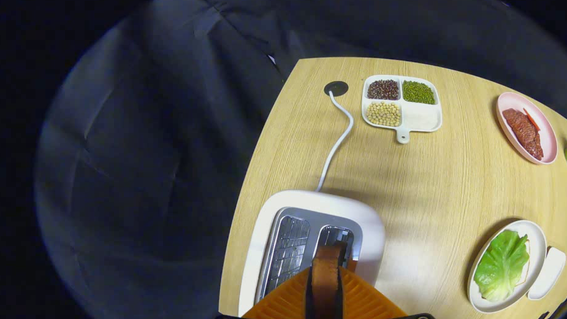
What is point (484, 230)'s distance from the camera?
7.30 inches

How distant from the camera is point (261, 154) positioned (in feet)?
1.49

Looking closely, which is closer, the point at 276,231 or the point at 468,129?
the point at 276,231

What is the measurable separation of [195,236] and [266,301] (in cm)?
72.5

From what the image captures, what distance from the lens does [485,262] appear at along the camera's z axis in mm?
143

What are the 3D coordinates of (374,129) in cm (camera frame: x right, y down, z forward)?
(17.2, -7.3, 36.1)

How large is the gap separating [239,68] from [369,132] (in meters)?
0.59

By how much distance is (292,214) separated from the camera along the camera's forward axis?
188 mm

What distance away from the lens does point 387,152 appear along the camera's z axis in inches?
12.98

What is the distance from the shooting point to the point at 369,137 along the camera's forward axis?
358 millimetres

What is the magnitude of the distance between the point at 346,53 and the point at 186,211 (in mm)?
883

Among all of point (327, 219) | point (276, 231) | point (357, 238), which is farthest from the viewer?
point (276, 231)

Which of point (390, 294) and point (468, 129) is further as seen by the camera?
point (468, 129)

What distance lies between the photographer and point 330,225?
164mm

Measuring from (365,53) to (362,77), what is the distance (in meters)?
0.27

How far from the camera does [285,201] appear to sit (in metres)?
0.20

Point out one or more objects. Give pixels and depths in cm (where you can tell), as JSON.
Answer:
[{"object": "white toaster", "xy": [368, 218], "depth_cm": 15.0}, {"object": "white plate", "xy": [531, 235]}, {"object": "small white dish", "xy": [547, 272]}, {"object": "wooden table", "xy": [431, 175], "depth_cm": 27.5}]

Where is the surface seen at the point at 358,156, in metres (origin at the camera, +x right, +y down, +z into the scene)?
(0.136, -0.010, 0.352)
